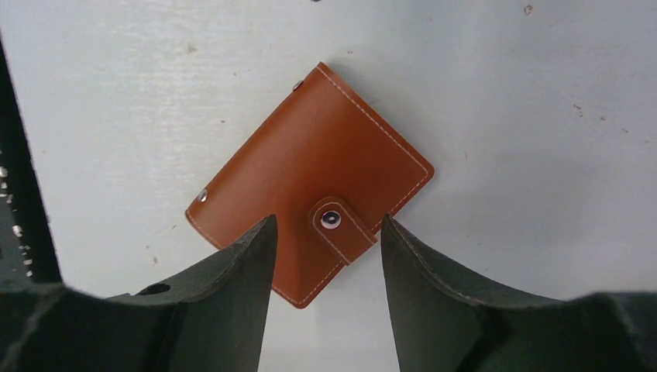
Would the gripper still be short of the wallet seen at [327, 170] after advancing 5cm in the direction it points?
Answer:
nope
